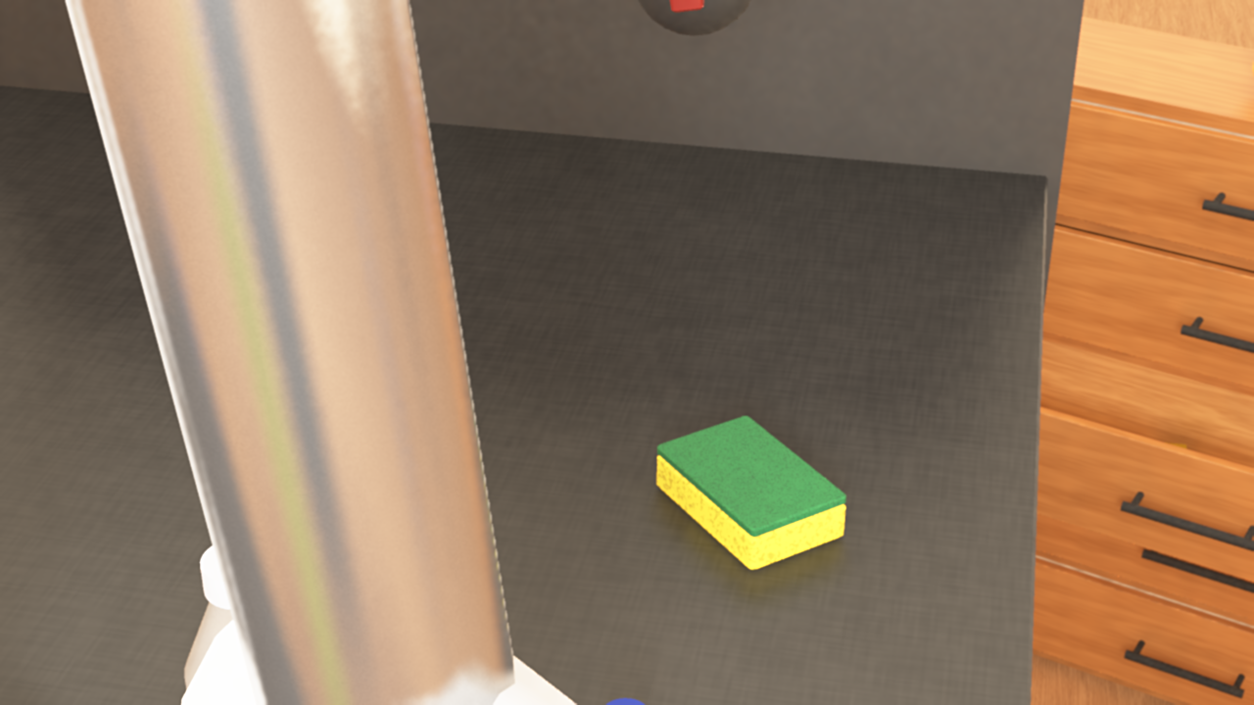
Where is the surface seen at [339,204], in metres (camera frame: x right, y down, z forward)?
(-0.067, -0.035, 0.441)

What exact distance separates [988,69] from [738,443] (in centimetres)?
48.4

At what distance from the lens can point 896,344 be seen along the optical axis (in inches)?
48.58

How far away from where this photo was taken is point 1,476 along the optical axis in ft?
3.606

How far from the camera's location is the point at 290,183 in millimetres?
434

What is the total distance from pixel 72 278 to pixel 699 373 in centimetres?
45.0

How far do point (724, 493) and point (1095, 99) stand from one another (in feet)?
3.583

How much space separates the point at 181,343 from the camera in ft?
1.537

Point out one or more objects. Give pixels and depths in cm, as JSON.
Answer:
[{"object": "sponge", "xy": [750, 492], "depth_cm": 103.7}]

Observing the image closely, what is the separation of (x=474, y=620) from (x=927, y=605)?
50.9 cm

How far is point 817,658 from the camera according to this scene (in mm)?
959

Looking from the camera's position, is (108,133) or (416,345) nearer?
(108,133)

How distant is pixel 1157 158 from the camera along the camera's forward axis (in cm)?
195.6

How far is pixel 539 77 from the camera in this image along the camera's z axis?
4.935ft

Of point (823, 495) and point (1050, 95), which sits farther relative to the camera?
point (1050, 95)

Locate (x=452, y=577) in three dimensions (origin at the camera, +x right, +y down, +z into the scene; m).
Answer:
(-0.048, 0.062, 0.519)

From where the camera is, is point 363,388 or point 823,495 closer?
point 363,388

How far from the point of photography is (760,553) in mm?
1017
